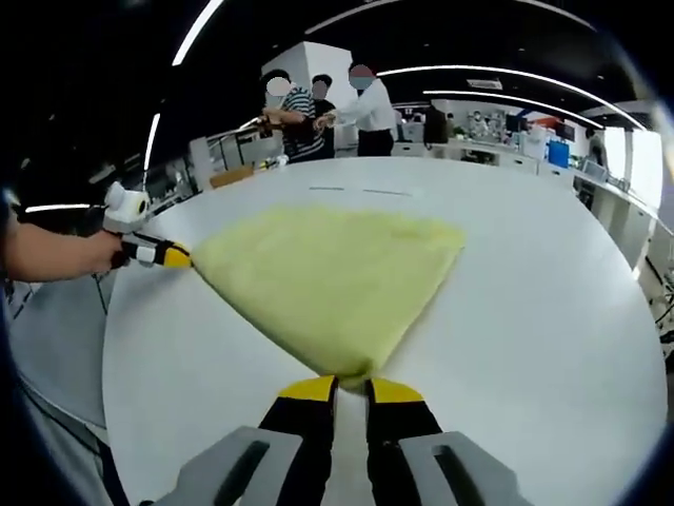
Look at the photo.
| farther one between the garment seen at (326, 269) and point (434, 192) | point (434, 192) |
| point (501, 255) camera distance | 19 cm |
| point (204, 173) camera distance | 401 cm |
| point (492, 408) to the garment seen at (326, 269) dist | 17 cm |
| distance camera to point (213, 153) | 387 cm |
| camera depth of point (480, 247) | 21 cm |
